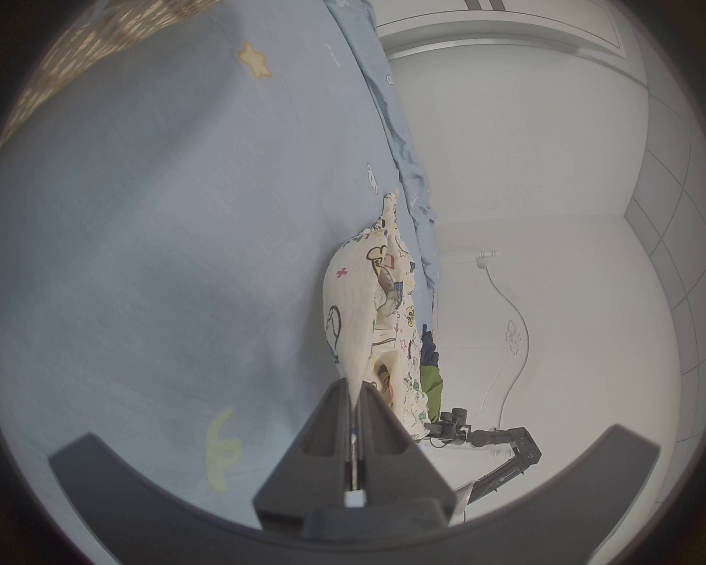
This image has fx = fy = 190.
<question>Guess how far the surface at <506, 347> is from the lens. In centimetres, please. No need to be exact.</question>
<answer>96 cm</answer>
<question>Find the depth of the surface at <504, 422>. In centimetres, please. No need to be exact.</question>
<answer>74 cm</answer>
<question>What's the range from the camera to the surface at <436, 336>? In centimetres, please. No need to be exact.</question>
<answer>121 cm</answer>
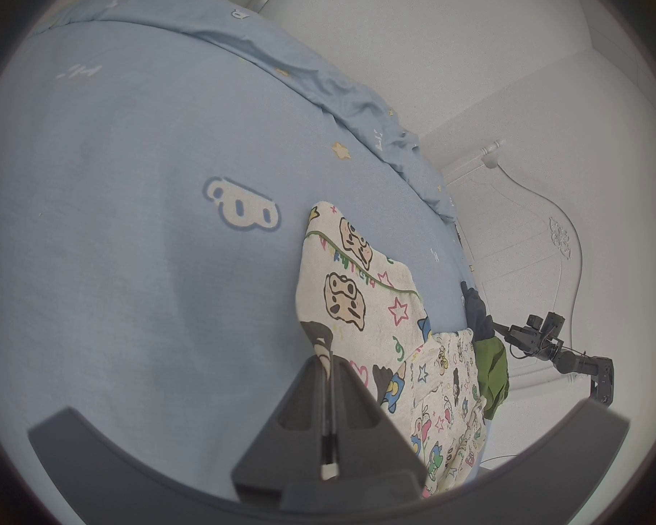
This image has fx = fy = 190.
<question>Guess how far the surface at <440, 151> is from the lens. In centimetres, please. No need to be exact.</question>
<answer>122 cm</answer>
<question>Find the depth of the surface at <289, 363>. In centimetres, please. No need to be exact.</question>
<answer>9 cm</answer>
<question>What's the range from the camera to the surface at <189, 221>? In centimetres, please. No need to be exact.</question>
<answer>8 cm</answer>
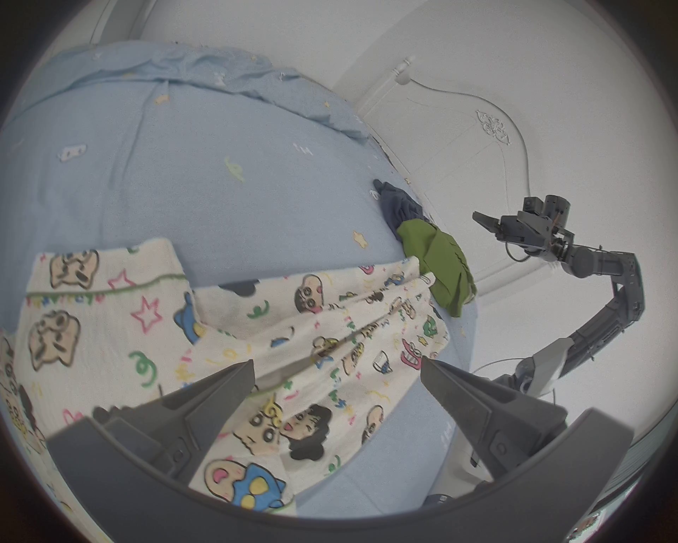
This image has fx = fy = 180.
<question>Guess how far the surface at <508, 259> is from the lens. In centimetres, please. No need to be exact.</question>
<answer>67 cm</answer>
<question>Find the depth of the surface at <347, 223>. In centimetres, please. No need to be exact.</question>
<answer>33 cm</answer>
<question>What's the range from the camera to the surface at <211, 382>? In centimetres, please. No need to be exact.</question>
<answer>6 cm</answer>
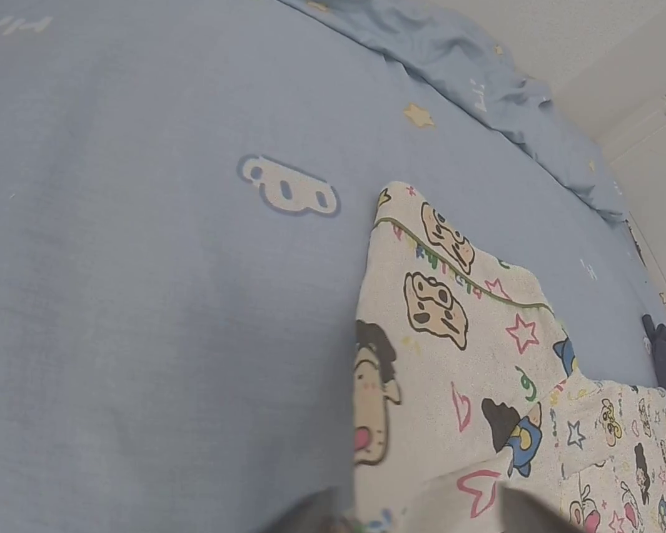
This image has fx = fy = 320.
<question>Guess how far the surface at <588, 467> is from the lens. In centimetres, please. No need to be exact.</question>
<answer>15 cm</answer>
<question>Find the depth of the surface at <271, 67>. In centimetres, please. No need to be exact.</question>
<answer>23 cm</answer>
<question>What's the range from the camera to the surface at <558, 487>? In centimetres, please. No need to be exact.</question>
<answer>13 cm</answer>
